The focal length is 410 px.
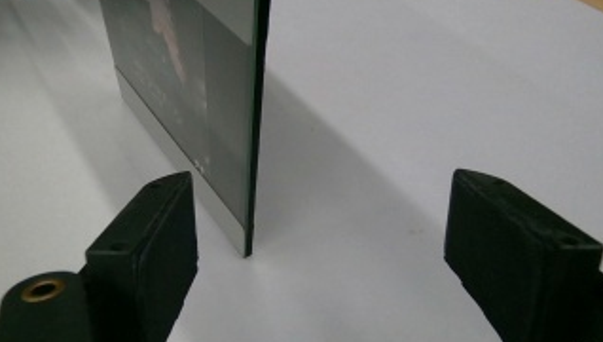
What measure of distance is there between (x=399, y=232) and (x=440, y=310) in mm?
45

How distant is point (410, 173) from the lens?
25.1 centimetres

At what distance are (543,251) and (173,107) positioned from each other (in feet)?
0.605

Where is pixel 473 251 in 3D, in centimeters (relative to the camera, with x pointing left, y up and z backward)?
(-3.6, -1.7, -8.8)

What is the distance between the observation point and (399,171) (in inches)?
9.91

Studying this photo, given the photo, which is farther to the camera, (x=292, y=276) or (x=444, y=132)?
(x=444, y=132)

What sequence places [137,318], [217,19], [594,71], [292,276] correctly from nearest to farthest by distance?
[137,318] < [217,19] < [292,276] < [594,71]

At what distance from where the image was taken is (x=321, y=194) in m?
0.244

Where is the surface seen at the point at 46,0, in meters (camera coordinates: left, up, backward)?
(0.228, 0.152, -0.358)

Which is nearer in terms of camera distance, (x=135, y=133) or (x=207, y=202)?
(x=207, y=202)

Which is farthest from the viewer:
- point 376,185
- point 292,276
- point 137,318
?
point 376,185

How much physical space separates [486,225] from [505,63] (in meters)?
0.262

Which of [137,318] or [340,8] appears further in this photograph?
[340,8]

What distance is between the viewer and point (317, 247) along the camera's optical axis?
0.740 feet

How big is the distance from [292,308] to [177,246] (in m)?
0.137

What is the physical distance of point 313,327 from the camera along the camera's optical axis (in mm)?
202

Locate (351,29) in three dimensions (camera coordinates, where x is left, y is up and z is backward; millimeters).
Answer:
(-40, 112, -326)

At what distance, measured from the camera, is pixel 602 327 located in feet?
0.216

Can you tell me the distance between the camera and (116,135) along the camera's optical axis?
27.1cm

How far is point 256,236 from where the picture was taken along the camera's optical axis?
23.0cm

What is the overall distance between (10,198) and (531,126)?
0.332 metres

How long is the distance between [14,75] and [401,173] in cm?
29.6

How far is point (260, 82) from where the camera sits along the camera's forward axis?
137 mm
